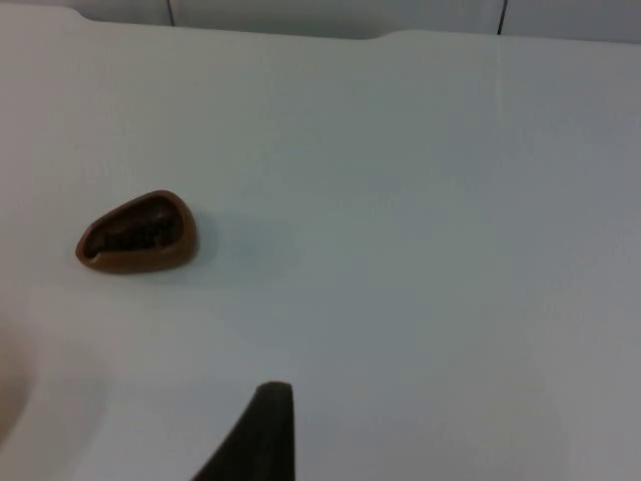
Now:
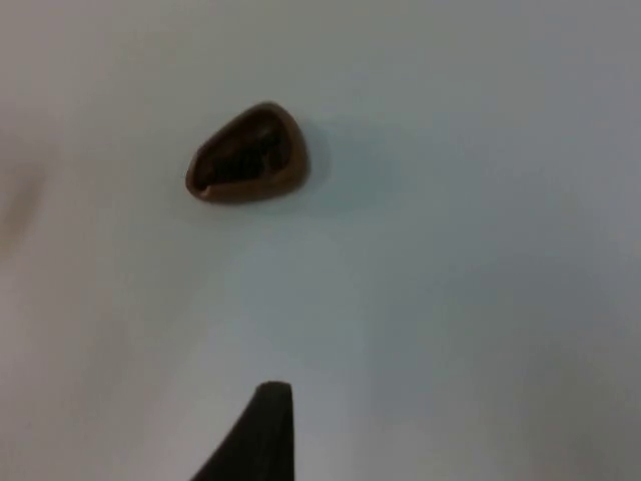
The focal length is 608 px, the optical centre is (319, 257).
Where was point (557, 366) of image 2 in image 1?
[405, 420]
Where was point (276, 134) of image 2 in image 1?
[170, 218]
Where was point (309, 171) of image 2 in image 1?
[199, 249]
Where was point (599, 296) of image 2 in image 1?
[440, 363]
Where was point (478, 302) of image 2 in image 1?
[340, 365]
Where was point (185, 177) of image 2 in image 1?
[76, 247]
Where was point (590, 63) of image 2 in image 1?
[434, 187]
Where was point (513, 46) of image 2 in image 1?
[375, 170]
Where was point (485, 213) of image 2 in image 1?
[349, 294]
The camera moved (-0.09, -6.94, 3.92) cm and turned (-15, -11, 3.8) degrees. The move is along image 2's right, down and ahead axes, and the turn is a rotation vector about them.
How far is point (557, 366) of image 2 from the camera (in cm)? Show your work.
Same point in image 1: (405, 420)
Lens distortion: small
With the camera's turn undone = (405, 420) rotated by (15, 11, -3.8) degrees = (530, 250)
Disparity in y = 250 - 366 = -116 px
Pixels from centre = 250 - 257 = -7 px
Depth = (focal length * move down - pixels from centre * move ahead) / disparity = (608 * (-6.94) - (-7) * 3.92) / (-116) = (-4219.52 - (-27.44)) / (-116) = -4192.08 / (-116) = 36.1 cm
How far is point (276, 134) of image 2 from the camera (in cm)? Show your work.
Same point in image 1: (170, 218)
Lens distortion: small
With the camera's turn undone = (170, 218) rotated by (15, 11, -3.8) degrees = (278, 61)
Disparity in y = 61 - 134 = -73 px
Pixels from centre = 61 - 257 = -196 px
Depth = (focal length * move down - pixels from centre * move ahead) / disparity = (608 * (-6.94) - (-196) * 3.92) / (-73) = (-4219.52 - (-768.32)) / (-73) = -3451.2 / (-73) = 47.3 cm
